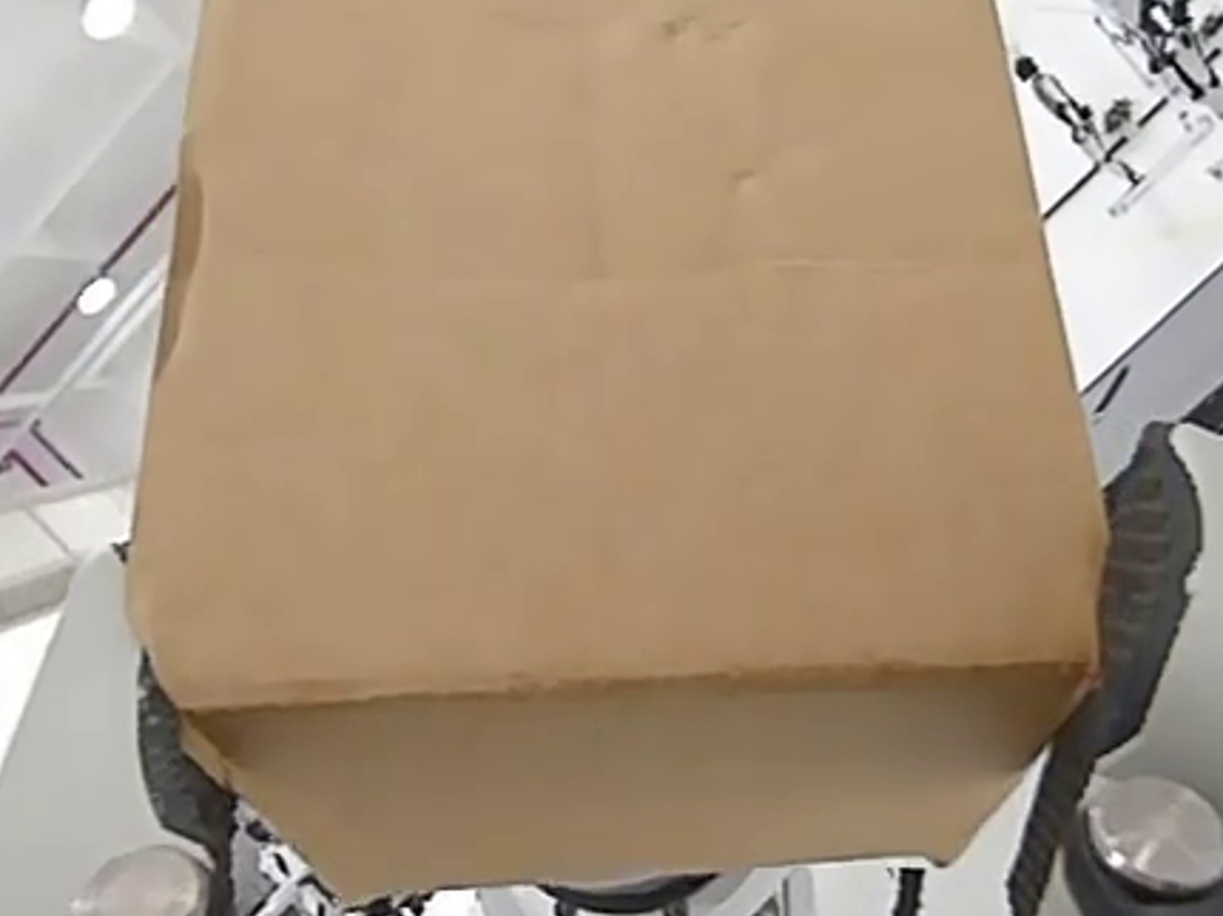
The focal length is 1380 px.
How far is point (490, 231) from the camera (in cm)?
12.4
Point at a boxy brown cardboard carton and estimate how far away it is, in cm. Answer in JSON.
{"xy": [612, 465], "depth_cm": 11.6}
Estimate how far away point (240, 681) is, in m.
0.109
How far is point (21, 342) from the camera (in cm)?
642.0
